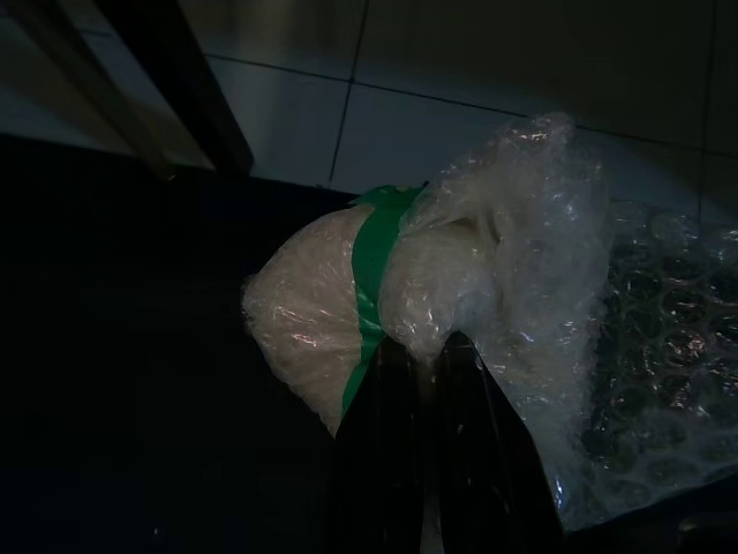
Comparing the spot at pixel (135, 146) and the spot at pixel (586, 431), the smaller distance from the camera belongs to the spot at pixel (586, 431).
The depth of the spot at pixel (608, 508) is 11.7 centimeters.
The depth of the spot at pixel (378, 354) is 9.1 centimeters.
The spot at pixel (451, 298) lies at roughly 9.6 centimeters from the camera.
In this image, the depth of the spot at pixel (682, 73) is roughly 83.7 centimeters.
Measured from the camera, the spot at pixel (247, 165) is 71.4 centimeters away.
